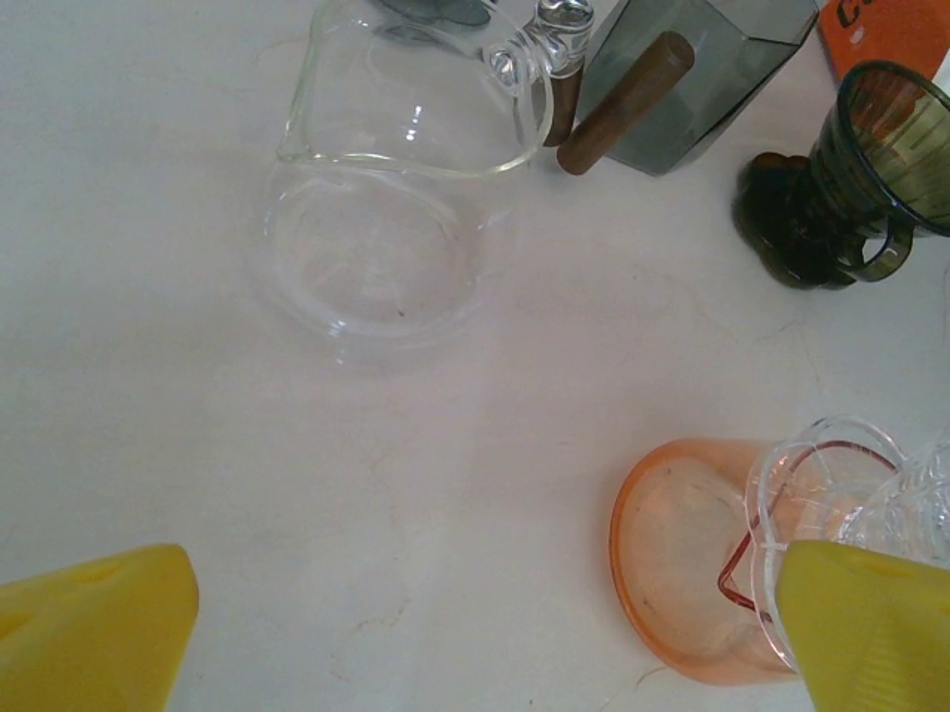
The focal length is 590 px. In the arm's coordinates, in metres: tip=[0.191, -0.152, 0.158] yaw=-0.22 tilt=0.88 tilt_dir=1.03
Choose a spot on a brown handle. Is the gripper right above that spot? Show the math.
Brown handle: pixel (664, 63)
Where the gripper would land: (350, 577)
Error right in the image ≈ 0.101 m
Error up in the image ≈ 0.197 m
Image right, in the arm's axes = (cos(yaw), sin(yaw)) = (cos(-0.22), sin(-0.22)) = (0.976, -0.218)
Image up, in the arm's axes = (-sin(yaw), cos(yaw)) = (0.218, 0.976)
Move = error right · image right + error up · image up = 0.101 · (0.976, -0.218) + 0.197 · (0.218, 0.976) = (0.142, 0.170) m
Target = tip + move = (0.191, -0.152) + (0.142, 0.170) = (0.333, 0.018) m
Length of the move = √(0.142² + 0.170²) = 0.222 m
Lined up (within 0.02 m)? 0.222 ≥ 0.02, so no
